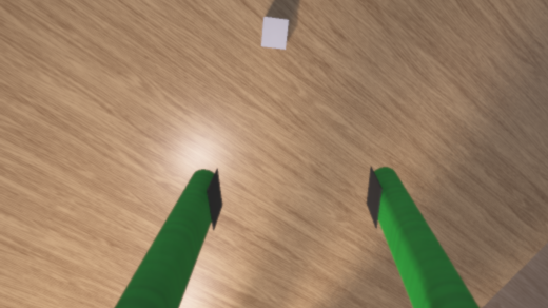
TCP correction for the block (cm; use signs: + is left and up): (2, 5)
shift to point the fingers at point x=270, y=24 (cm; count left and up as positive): (3, 6)
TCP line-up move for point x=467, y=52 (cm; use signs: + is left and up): (-27, 1)
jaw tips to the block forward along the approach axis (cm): 25
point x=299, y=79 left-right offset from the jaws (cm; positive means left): -1
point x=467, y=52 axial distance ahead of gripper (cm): 32
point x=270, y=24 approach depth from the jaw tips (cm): 25
